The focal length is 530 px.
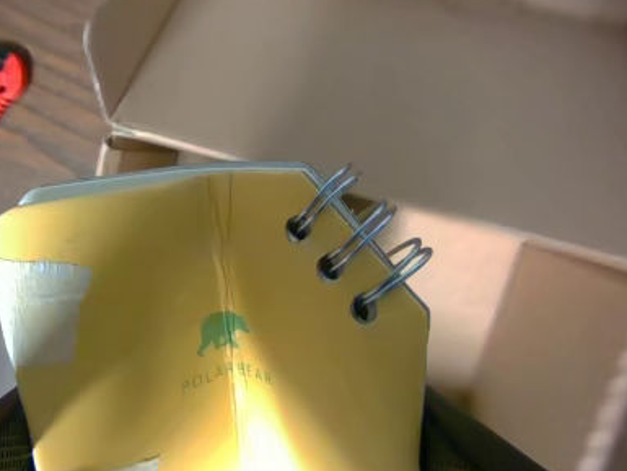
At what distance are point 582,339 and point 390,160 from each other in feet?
0.331

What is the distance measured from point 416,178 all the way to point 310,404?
0.121 m

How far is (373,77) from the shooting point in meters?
0.213

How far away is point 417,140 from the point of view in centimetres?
20.0

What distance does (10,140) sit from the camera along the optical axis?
270mm

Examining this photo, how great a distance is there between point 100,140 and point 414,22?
0.167 meters

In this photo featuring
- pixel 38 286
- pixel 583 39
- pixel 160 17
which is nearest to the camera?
pixel 38 286

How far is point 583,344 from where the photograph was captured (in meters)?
0.213

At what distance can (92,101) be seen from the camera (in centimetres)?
26.9

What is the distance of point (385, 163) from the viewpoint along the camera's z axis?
19.1 centimetres

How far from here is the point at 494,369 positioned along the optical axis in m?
0.270

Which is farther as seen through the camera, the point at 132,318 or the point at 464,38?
the point at 464,38

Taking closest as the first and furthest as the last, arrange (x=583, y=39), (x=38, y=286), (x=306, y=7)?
(x=38, y=286)
(x=306, y=7)
(x=583, y=39)

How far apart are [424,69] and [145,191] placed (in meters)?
0.169

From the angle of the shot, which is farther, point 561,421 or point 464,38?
point 464,38

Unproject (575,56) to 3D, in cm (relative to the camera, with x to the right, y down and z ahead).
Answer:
(11.4, -7.9, 25.1)

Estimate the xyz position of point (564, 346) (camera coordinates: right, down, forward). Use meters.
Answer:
(0.097, 0.043, 0.224)

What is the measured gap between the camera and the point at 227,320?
0.087 metres

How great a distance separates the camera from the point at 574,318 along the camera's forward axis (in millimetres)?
225

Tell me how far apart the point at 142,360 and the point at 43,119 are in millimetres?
239

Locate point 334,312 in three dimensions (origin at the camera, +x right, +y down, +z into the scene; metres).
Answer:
(0.003, 0.012, 0.087)

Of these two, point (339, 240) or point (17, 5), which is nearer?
point (339, 240)

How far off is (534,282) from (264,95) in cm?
15.6
